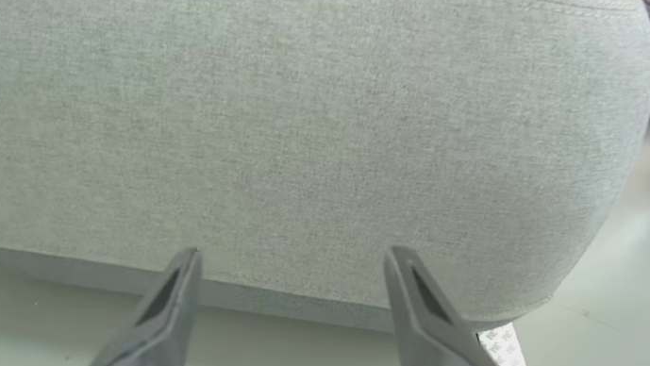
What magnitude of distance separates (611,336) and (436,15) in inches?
15.59

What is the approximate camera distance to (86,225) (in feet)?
0.97

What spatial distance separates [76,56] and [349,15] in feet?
0.48

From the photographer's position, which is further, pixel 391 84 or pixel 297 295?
pixel 297 295

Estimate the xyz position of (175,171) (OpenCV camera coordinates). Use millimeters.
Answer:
(-89, -7, 269)

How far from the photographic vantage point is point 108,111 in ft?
0.83

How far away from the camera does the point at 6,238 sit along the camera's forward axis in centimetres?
30.9

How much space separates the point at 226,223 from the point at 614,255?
0.49m

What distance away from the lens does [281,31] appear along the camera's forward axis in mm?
239

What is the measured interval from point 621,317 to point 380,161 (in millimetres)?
385

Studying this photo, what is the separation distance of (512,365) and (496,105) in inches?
10.78

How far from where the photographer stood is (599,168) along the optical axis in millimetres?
275

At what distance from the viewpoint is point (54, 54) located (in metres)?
0.24

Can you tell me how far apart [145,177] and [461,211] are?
0.19 m

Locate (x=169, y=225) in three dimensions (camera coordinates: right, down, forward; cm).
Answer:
(-10.1, 2.8, 29.1)

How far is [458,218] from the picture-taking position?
276 mm

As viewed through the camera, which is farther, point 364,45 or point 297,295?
point 297,295

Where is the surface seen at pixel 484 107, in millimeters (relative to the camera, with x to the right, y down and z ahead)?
(81, -39, 248)

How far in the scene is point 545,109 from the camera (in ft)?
0.83

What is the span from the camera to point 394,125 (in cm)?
25.0

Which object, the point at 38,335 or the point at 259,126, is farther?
the point at 38,335
